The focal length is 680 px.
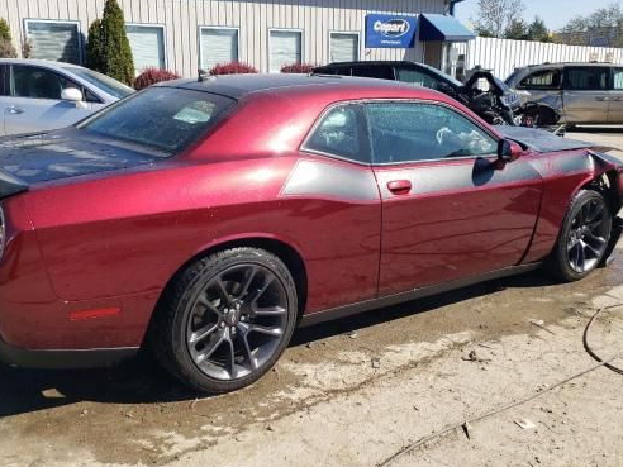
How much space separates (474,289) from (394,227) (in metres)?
1.59

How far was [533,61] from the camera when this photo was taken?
85.0ft

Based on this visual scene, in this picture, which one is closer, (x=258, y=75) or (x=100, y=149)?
(x=100, y=149)

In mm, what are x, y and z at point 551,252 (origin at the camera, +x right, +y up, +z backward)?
(1732, -138, -4988)

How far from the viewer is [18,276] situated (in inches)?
104

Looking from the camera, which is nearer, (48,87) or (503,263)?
(503,263)

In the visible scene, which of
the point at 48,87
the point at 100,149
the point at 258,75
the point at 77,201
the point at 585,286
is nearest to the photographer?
the point at 77,201

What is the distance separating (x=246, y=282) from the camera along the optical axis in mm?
3279

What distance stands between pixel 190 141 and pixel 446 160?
1624mm

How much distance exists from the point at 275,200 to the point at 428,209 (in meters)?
1.07

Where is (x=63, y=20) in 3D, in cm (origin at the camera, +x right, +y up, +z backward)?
(-541, 465, -1460)

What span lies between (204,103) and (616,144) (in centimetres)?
1279

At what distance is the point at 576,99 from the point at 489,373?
1411cm

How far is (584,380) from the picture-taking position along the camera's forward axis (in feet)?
12.1

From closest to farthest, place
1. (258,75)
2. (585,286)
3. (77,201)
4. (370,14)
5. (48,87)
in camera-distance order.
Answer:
1. (77,201)
2. (258,75)
3. (585,286)
4. (48,87)
5. (370,14)

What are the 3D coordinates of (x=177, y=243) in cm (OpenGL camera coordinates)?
(-59, -4, -298)

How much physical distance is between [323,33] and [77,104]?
1187cm

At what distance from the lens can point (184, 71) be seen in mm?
16596

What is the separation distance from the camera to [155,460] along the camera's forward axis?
280cm

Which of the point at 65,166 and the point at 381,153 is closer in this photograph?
the point at 65,166

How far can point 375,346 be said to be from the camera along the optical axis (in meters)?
4.02

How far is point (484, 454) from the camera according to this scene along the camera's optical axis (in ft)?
9.70

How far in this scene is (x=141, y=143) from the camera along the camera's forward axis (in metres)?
3.56
